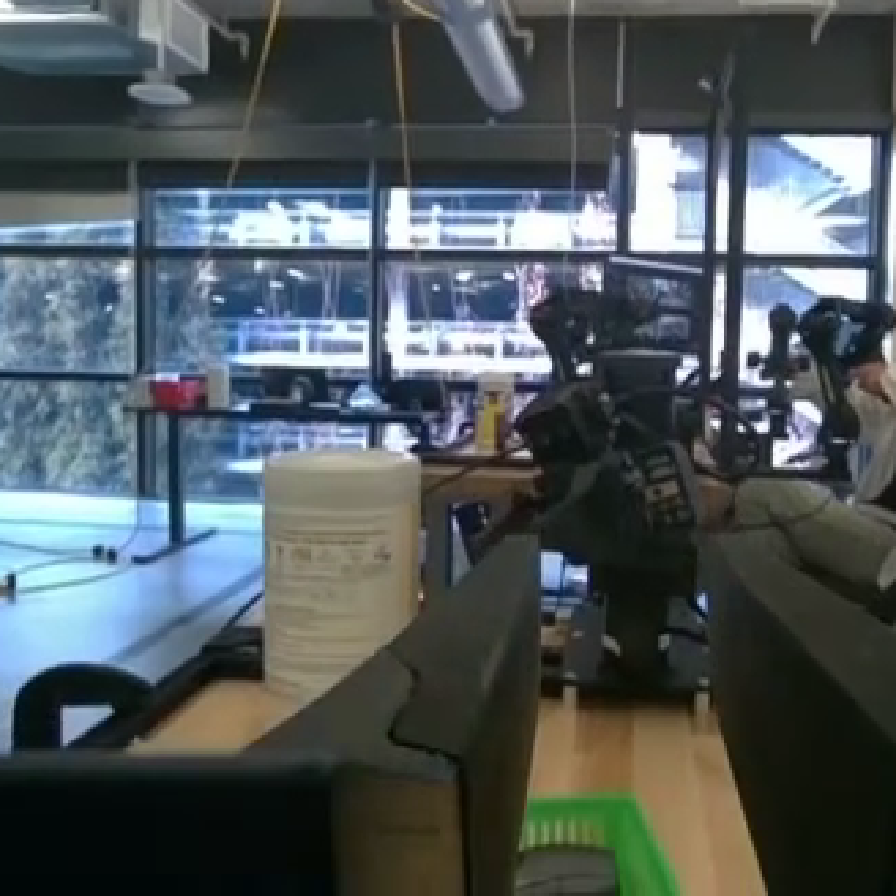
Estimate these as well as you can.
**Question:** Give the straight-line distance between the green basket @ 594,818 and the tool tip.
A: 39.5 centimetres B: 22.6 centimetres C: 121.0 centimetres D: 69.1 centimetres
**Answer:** A

